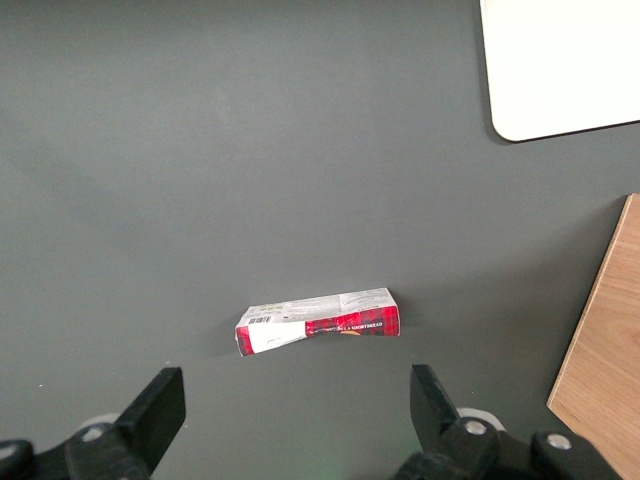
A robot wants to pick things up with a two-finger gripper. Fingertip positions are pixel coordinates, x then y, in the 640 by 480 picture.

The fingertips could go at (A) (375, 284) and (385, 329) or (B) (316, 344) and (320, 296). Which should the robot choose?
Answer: B

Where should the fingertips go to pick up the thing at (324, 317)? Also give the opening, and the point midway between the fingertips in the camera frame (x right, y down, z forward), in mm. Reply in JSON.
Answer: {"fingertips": [[320, 295], [329, 341]], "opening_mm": 63, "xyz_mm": [3, 97, 509]}

